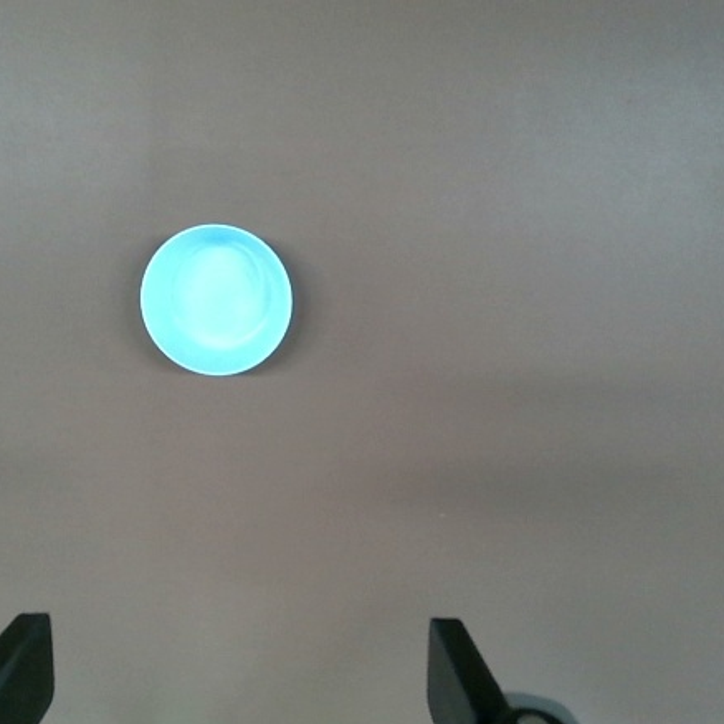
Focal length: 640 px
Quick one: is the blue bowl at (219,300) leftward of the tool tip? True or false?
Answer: True.
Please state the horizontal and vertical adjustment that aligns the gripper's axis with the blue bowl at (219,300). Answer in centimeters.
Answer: left by 4.5; up by 9.9
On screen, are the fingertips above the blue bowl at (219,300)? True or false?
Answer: False.
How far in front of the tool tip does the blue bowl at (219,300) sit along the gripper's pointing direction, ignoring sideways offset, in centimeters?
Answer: 40.1
